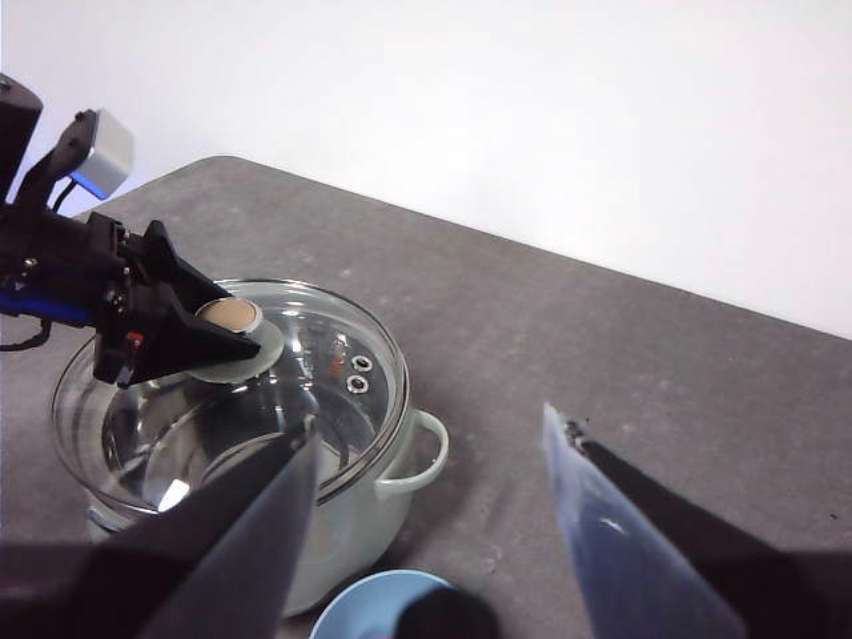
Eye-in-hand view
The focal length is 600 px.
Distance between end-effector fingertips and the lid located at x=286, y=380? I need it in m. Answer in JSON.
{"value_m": 0.42}
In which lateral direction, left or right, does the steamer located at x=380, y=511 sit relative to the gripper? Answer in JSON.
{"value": "left"}
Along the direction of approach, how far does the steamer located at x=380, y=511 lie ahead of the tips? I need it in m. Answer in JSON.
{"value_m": 0.23}
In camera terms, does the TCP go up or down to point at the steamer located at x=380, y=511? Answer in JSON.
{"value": "down"}
